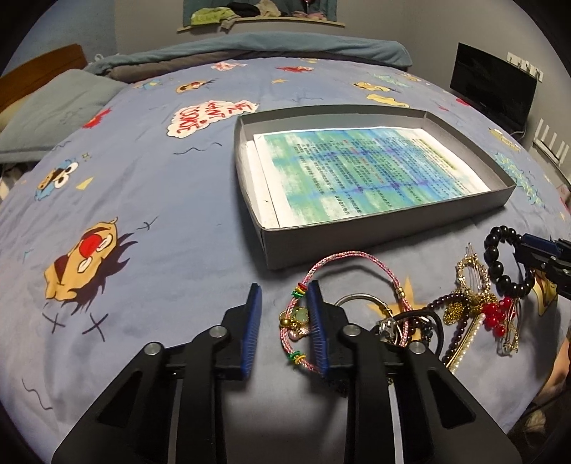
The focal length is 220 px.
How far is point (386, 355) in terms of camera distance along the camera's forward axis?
68mm

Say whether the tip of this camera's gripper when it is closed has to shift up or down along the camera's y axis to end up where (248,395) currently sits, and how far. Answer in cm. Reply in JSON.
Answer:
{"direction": "down", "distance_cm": 4.6}

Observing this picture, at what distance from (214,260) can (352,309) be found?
0.09 meters

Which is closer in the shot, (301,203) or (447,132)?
(301,203)

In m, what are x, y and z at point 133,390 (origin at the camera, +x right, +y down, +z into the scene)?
(-0.050, 0.051, 0.045)

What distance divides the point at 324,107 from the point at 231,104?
7.35 inches

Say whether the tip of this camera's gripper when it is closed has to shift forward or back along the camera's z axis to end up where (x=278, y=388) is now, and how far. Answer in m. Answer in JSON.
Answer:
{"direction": "back", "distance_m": 0.038}

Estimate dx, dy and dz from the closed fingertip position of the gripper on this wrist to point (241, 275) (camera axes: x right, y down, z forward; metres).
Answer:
(-0.027, -0.010, 0.001)

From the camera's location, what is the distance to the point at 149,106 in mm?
383

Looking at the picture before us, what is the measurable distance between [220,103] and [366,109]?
10.21 inches

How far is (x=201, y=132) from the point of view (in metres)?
0.26

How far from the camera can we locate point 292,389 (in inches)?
3.64

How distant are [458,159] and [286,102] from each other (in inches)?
11.61

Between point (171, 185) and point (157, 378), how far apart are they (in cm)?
18.4

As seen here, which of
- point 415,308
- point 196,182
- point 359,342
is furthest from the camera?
point 196,182

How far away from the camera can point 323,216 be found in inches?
6.31

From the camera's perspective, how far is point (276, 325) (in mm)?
112

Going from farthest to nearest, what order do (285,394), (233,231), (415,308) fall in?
(233,231) > (415,308) > (285,394)

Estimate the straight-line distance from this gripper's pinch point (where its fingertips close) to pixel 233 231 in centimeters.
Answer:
5.8

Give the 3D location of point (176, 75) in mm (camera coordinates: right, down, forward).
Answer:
(-430, -628, 611)

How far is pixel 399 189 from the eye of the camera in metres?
0.18

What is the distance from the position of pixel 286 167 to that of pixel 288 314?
140mm

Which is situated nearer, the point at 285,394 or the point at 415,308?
the point at 285,394

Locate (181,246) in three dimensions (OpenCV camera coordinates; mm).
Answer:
(-74, 7, 144)

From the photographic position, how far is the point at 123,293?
0.11 metres

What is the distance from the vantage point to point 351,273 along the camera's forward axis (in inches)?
5.16

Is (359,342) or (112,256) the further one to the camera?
(112,256)
